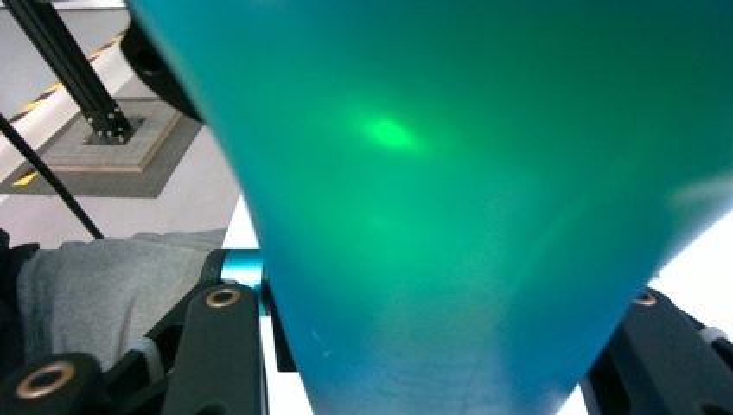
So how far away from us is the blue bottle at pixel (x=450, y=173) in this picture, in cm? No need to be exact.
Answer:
4 cm
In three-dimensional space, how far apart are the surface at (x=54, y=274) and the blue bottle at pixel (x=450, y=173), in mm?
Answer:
388 mm
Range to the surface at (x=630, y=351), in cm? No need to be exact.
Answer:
6 cm
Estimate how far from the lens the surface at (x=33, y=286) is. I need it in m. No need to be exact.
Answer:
0.30 m
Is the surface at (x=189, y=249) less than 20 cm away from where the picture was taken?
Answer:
no
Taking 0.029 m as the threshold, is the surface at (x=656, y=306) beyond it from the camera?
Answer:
yes
